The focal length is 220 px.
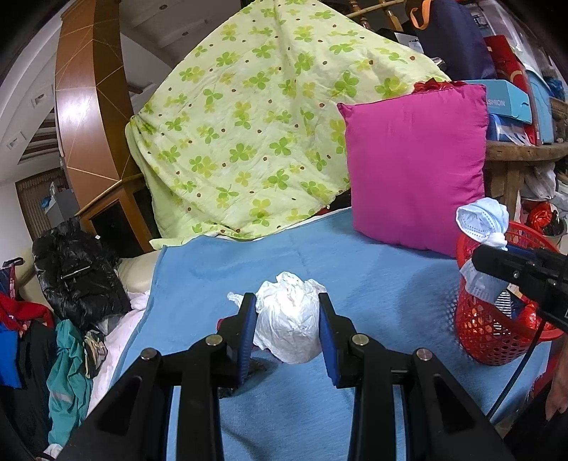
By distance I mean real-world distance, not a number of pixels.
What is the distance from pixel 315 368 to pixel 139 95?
4723 mm

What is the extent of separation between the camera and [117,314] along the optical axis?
1.922ft

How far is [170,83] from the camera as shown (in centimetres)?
82.3

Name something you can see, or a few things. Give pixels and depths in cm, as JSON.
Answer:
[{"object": "magenta pillow", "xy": [415, 167], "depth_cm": 35.6}, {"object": "green clover quilt", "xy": [256, 117], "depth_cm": 92.3}, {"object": "crumpled white tissue wad", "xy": [288, 325], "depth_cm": 10.4}, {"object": "blue blanket", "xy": [373, 284], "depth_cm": 41.6}]

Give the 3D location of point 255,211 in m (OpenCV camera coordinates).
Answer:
(-0.118, -0.138, 0.924)

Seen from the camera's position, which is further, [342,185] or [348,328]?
[342,185]

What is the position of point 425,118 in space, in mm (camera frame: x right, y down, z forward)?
(280, -245, 306)

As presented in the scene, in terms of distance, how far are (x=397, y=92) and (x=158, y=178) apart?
111.8 cm

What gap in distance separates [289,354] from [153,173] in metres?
1.165

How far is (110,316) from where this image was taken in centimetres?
55.9

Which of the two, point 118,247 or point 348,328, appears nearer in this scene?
point 348,328

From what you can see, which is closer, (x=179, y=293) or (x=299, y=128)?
(x=179, y=293)

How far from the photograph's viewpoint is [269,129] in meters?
0.946

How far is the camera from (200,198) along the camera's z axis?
0.907m

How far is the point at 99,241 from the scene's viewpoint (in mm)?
789

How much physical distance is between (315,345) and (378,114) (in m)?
0.501

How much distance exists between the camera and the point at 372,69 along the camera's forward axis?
497mm

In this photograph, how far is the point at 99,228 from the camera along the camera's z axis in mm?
880
